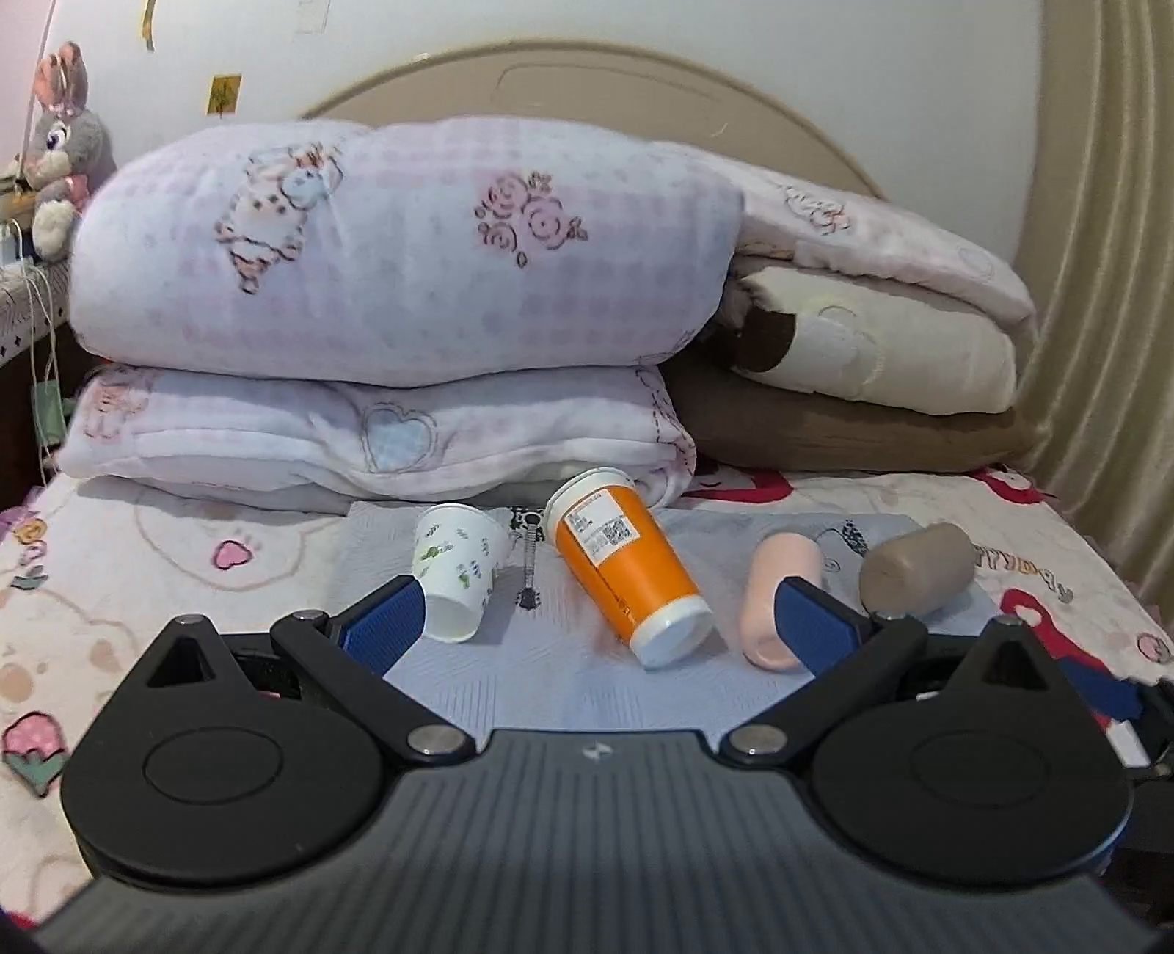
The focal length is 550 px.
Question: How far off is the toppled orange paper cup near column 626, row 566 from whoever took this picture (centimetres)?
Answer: 36.0 centimetres

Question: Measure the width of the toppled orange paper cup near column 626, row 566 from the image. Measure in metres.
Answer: 0.068 metres

